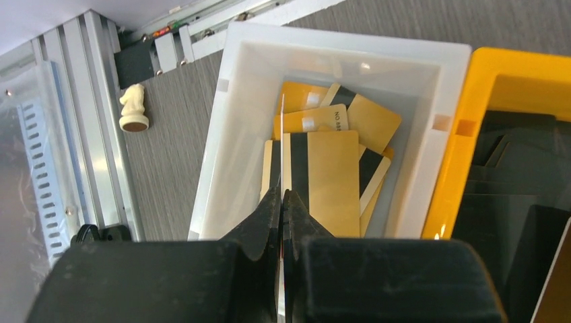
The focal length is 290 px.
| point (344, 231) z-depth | 19.5 centimetres |
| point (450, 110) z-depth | 12.7 centimetres |
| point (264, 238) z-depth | 8.7 centimetres |
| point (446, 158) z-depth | 12.9 centimetres |
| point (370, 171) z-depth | 19.2 centimetres |
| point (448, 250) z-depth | 3.4 centimetres |
